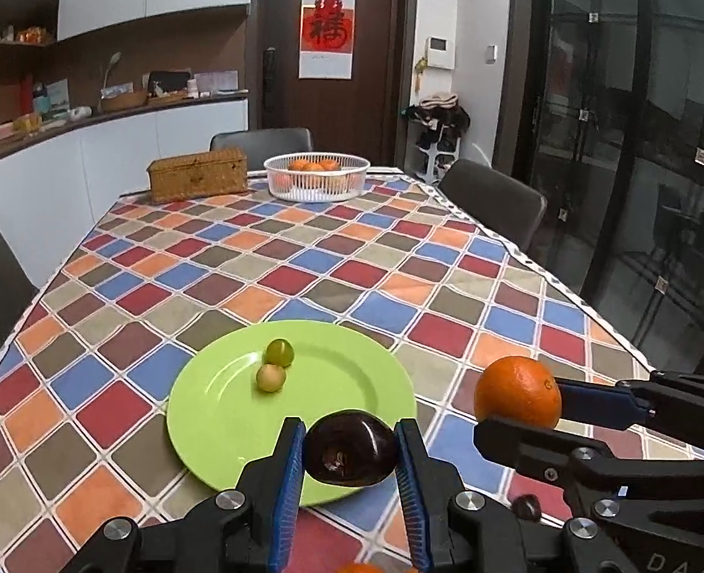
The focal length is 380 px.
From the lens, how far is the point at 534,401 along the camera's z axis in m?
0.135

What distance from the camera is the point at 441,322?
468mm

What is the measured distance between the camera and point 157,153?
1693 mm

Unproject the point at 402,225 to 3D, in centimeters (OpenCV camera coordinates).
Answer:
(10.2, -12.5, 76.0)

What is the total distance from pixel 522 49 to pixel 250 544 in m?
2.151

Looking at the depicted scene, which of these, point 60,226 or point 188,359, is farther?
point 60,226

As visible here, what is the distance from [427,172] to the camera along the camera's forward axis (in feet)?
7.179

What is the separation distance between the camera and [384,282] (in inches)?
21.50

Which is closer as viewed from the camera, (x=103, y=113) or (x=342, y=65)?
(x=103, y=113)

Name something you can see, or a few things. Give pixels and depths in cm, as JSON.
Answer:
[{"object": "dark purple plum", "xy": [350, 450], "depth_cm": 10.1}, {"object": "green plate", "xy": [229, 407], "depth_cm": 32.1}]

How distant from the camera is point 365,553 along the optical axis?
215 mm

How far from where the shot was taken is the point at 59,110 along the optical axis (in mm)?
1533

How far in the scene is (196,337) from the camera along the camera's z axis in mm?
415

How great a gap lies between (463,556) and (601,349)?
0.491m

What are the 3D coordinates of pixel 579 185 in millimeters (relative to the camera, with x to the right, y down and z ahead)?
(1037, -492, 1498)

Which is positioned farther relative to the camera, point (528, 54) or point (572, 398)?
point (528, 54)

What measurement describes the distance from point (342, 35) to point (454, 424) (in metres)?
2.449

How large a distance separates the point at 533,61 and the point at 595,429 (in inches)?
76.38
